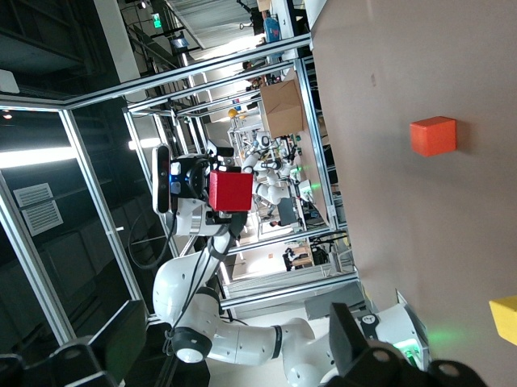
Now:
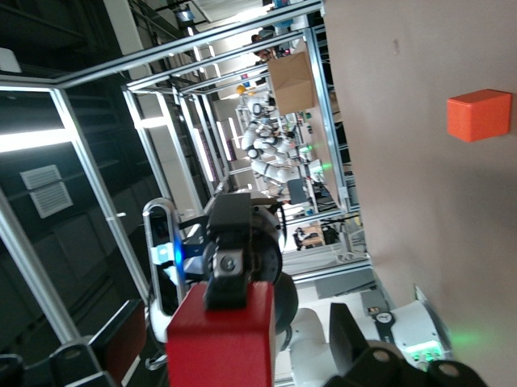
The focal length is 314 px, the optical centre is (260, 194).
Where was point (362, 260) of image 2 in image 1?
[349, 274]
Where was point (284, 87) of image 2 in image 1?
[275, 111]
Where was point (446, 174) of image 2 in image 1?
[415, 186]
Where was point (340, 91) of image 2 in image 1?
[327, 116]
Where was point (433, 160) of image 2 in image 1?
[405, 175]
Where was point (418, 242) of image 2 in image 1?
[397, 249]
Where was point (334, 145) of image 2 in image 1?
[323, 166]
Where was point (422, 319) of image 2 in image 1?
[403, 320]
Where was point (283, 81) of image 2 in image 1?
[274, 105]
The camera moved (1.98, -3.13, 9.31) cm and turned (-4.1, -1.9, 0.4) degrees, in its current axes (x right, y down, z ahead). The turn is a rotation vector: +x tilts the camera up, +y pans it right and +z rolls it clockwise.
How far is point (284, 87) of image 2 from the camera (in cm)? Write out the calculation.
Match in image 1: (275, 111)
Lens distortion: small
Without the rotation = (275, 111) rotated by (4.1, 1.9, -0.4) degrees = (285, 86)
Parallax in x = 285 - 284 = 1 px, too small to triangulate
Depth by eye ≈ 216.4 cm
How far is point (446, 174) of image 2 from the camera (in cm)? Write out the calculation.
Match in image 1: (415, 186)
Lens distortion: small
Without the rotation = (415, 186) rotated by (4.1, 1.9, -0.4) degrees = (429, 162)
Parallax in x = 429 - 446 = -17 px
Pixels from centre = 429 - 260 = 169 px
Depth = (focal length × move right - pixels from centre × move ahead) / parallax = (314 × 1.98 - 169 × 9.31) / (-17) = (621.72 - 1573.39) / (-17) = -951.67 / (-17) = 56.0 cm
